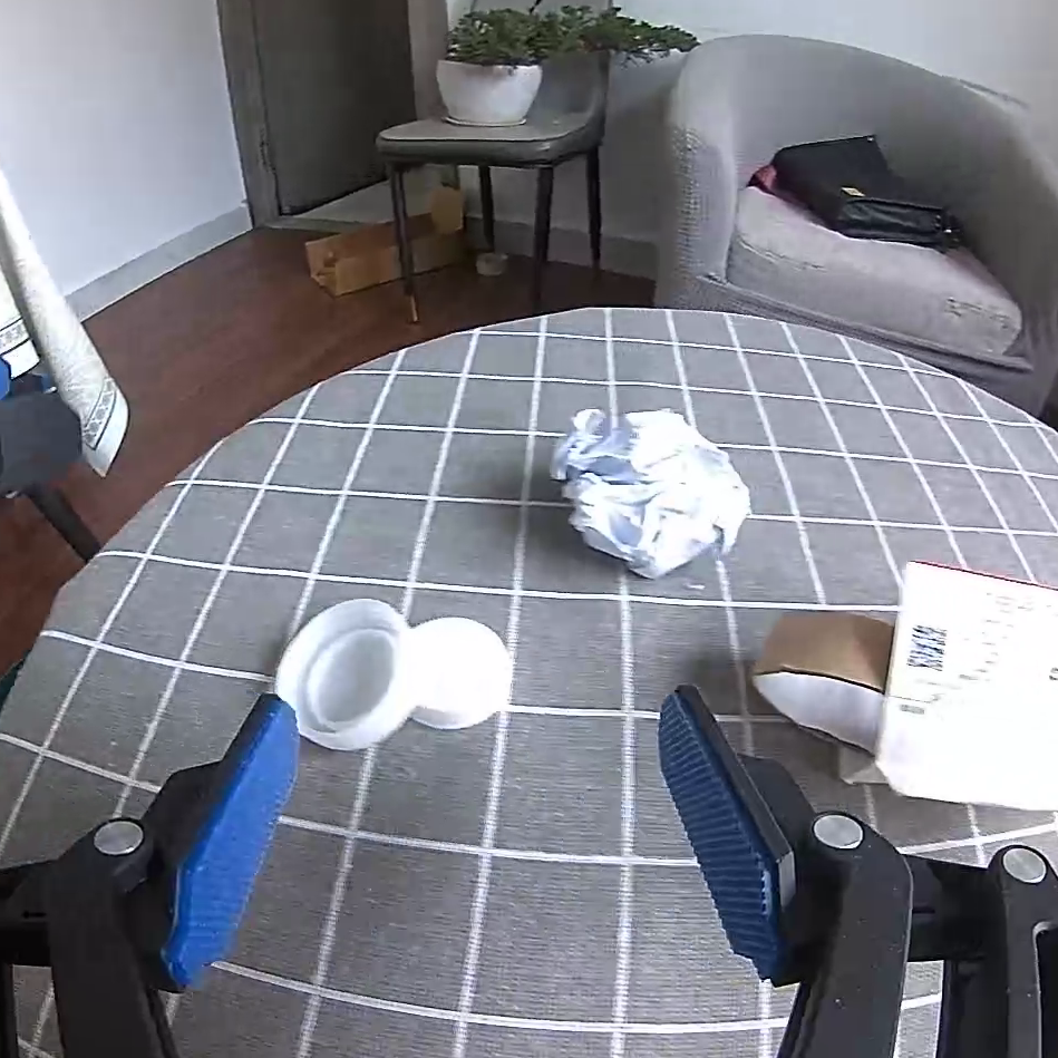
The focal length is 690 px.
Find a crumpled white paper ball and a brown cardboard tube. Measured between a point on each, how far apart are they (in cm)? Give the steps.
Crumpled white paper ball: pixel (652, 485), depth ~ 19.2 cm
Brown cardboard tube: pixel (825, 649), depth ~ 15.0 cm
Gap in the image plane ~ 5.4 cm
Depth gap = 19.2 - 15.0 = 4.2 cm
Straight-line distance = sqrt(gap in the image plane**2 + depth gap**2) = sqrt(5.4**2 + 4.2**2) = 6.8 cm
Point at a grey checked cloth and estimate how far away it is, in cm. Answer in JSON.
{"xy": [479, 939], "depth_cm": 13.1}
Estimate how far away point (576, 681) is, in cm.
18.2
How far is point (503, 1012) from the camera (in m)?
0.117
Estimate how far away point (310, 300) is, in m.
1.660
